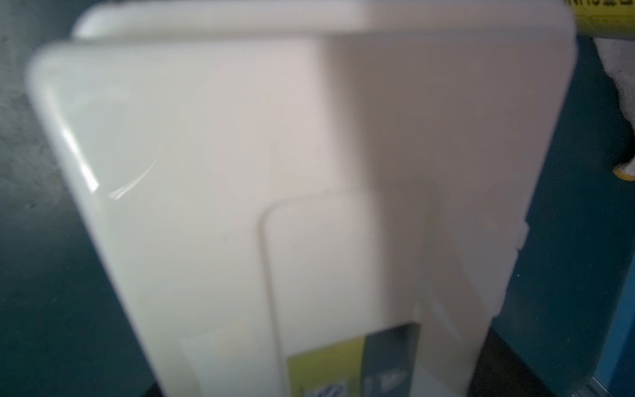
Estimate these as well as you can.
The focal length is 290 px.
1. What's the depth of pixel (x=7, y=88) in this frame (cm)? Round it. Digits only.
12
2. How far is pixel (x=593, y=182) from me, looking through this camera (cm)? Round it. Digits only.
24
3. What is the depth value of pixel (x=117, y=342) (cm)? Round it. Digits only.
18
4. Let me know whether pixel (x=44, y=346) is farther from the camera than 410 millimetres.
No
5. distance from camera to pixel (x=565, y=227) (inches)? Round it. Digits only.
10
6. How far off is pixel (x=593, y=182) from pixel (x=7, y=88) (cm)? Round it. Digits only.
38
